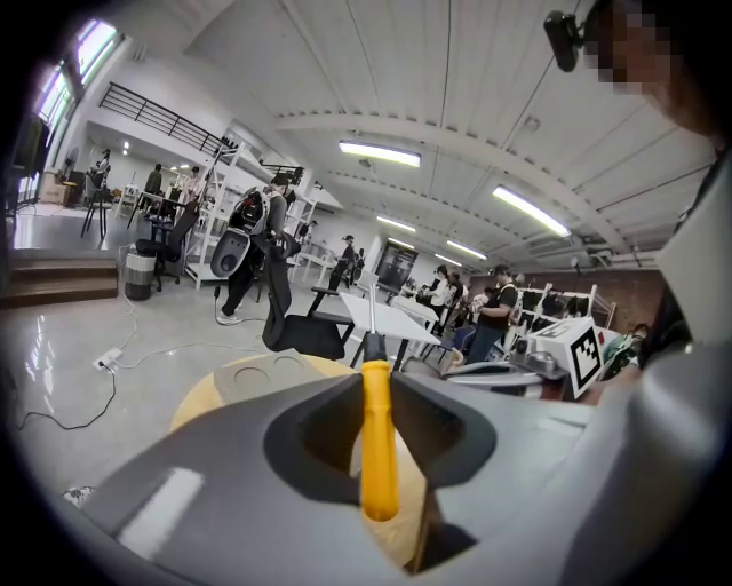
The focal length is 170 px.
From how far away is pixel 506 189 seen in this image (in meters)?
1.529

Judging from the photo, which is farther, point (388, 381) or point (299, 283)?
point (299, 283)

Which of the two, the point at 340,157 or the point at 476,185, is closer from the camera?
the point at 476,185

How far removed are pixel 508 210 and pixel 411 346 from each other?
2.947 metres

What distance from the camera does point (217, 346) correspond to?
46.21 inches

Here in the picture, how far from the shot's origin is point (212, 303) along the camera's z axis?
1.647 metres

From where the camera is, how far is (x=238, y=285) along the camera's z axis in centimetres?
159.9

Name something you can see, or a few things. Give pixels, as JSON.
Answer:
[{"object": "yellow handle", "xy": [379, 448]}]

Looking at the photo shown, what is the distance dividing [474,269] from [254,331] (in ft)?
17.738

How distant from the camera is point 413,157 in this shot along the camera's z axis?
68.98 inches

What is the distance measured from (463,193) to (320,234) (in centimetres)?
383.2

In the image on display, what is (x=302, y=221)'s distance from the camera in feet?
11.160

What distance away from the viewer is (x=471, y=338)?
7.421 ft

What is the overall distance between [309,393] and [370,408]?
0.044 m

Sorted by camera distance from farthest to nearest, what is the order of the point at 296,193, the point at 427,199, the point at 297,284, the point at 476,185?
the point at 297,284, the point at 427,199, the point at 296,193, the point at 476,185

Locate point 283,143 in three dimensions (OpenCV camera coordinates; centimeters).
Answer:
(-156.1, -266.0, 234.9)

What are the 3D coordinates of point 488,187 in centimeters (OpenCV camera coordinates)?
(180.7, -157.6, 207.4)

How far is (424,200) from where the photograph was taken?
3.383 m
